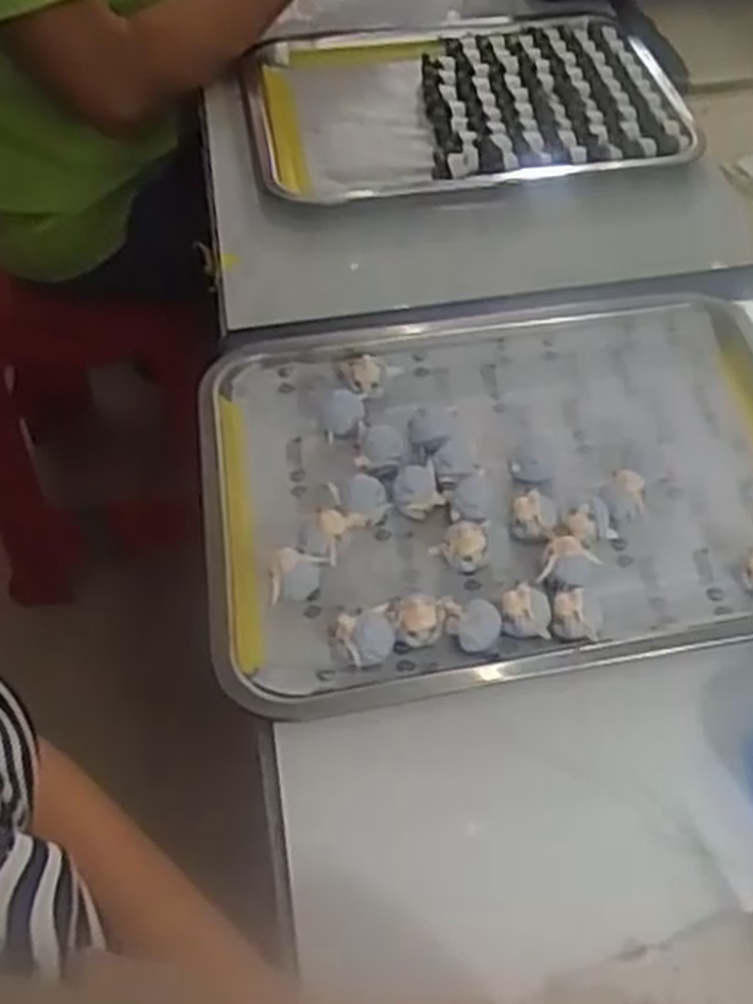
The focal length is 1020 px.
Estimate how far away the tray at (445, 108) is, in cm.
86.2
